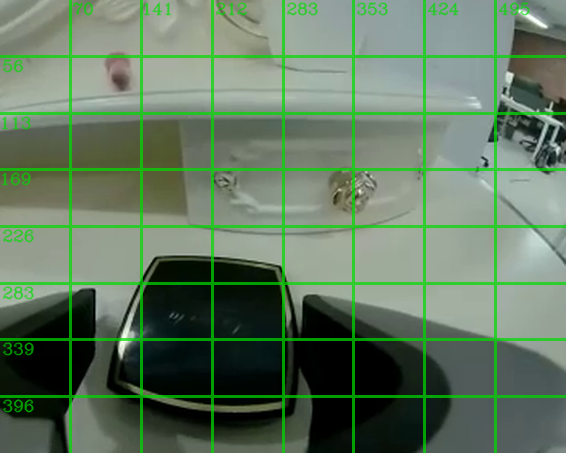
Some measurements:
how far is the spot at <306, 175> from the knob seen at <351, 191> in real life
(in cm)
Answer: ~2.4 cm
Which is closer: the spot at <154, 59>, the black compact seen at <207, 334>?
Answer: The black compact seen at <207, 334>
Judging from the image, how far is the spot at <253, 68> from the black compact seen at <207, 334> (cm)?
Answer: ~14.0 cm
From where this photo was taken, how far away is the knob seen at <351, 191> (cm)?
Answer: ~12.7 cm
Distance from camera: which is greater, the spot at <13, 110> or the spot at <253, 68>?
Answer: The spot at <253, 68>
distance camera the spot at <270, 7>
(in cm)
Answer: ~11.3 cm
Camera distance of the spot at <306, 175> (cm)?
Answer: ~13.0 cm
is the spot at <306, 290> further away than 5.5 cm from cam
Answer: Yes
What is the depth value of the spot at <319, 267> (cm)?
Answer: ~14.5 cm
